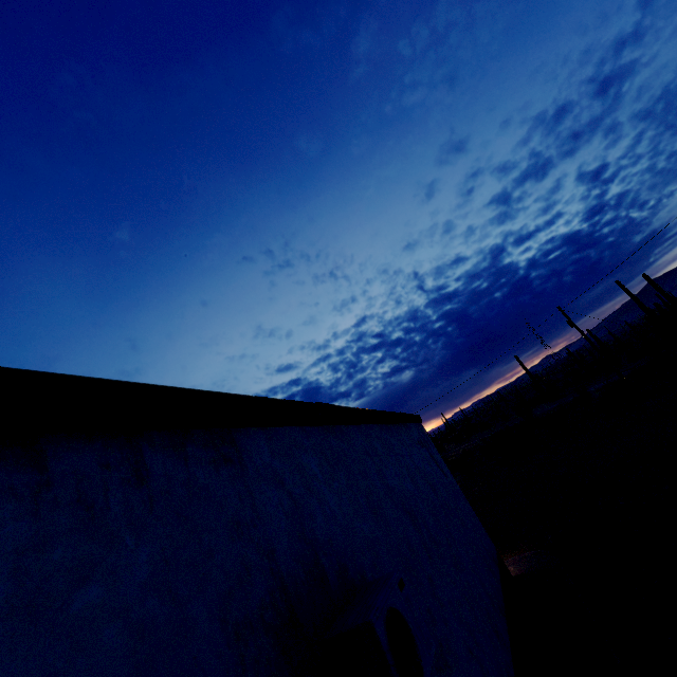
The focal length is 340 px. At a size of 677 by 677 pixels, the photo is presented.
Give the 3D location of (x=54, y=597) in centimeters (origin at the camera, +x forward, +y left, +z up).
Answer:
(120, 101, -92)

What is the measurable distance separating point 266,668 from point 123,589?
2.93ft

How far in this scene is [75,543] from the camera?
4.41 feet

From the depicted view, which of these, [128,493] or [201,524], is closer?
[128,493]

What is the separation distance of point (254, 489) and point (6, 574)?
4.64ft

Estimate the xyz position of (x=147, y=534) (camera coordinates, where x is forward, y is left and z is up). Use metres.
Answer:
(1.60, 0.90, -0.93)

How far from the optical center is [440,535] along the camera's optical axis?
574 centimetres

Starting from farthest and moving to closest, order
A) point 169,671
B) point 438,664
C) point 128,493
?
point 438,664 → point 128,493 → point 169,671

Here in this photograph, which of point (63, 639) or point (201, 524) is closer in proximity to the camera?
point (63, 639)

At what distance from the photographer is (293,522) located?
8.49 feet

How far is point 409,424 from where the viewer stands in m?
9.37

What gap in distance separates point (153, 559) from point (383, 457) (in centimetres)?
436

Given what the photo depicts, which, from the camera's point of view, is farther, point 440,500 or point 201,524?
point 440,500

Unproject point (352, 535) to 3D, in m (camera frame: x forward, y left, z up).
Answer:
(3.23, -0.14, -1.88)

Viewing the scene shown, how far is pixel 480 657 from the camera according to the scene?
13.8 feet

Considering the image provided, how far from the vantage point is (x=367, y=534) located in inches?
138

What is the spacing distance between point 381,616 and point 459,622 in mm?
3126

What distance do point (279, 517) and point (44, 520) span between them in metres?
1.50

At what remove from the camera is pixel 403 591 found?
252 cm

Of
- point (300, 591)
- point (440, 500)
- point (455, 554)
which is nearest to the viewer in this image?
point (300, 591)

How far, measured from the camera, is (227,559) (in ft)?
6.24

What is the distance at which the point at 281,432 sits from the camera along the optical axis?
3.21 meters

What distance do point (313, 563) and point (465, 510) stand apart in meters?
8.17
